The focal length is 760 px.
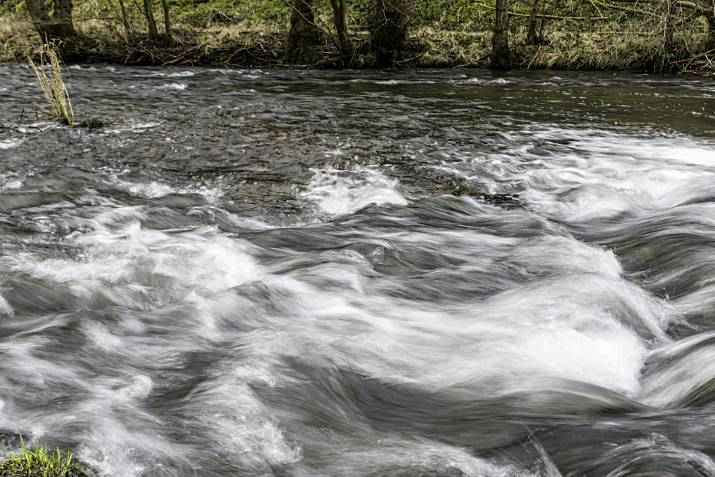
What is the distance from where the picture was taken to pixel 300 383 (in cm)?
450

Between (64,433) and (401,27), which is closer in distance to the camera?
(64,433)

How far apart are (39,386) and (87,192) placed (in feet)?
14.3

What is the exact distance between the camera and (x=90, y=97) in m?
15.1

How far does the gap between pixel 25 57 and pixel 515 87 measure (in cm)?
1319

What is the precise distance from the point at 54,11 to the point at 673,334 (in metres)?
21.9

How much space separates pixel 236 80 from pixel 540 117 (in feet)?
25.0

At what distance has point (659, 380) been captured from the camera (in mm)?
4441

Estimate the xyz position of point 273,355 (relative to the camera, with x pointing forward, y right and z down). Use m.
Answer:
(4.85, -0.50, 0.71)

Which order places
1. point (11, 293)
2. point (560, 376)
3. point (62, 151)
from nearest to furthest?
point (560, 376)
point (11, 293)
point (62, 151)

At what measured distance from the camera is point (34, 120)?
41.2 feet

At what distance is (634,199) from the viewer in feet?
27.4

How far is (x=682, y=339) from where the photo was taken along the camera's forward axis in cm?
491

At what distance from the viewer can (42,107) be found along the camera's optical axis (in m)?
13.2

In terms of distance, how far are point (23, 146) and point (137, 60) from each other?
1153 cm

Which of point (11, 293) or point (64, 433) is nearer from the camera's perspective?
point (64, 433)

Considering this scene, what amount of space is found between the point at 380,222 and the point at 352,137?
12.8 ft

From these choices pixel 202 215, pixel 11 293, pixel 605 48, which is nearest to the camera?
pixel 11 293

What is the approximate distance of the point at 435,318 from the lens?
223 inches

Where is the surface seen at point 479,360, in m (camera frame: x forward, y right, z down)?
(4.96, 0.80, 0.79)

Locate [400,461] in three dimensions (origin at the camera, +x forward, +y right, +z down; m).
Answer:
(3.74, 0.22, 1.07)

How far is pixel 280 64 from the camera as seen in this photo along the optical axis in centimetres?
2050

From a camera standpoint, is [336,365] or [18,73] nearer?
[336,365]
